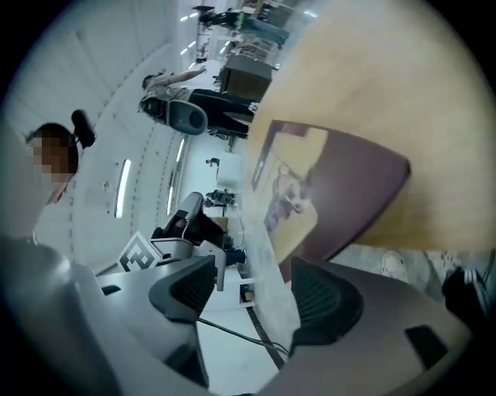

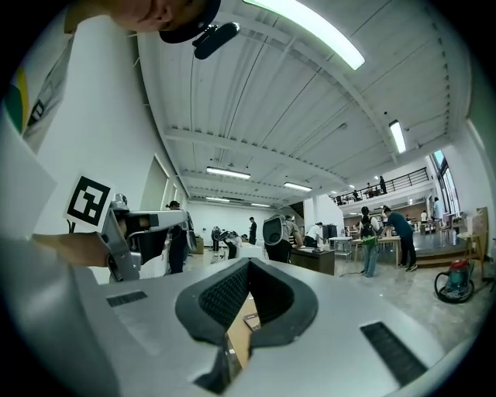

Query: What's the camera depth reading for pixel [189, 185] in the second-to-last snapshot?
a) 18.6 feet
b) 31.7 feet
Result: a
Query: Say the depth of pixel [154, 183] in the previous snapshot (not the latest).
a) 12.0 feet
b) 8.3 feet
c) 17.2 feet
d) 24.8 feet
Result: a
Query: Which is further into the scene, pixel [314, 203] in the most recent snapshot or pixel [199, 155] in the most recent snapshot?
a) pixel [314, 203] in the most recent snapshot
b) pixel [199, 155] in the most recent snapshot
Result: a
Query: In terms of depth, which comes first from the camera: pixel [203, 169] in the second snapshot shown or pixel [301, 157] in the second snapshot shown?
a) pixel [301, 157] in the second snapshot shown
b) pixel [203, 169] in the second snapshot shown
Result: a
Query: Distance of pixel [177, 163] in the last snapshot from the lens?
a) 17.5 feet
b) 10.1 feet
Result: b
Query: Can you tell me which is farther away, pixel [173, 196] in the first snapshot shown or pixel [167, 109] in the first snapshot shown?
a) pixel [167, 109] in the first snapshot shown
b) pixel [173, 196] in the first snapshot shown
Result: b
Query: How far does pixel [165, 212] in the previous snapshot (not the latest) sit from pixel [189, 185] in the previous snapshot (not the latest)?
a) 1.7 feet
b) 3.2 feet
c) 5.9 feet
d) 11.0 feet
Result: c
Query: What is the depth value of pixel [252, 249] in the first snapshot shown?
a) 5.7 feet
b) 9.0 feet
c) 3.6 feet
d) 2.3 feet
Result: a
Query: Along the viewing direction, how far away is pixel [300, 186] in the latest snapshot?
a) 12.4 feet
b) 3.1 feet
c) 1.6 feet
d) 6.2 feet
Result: a
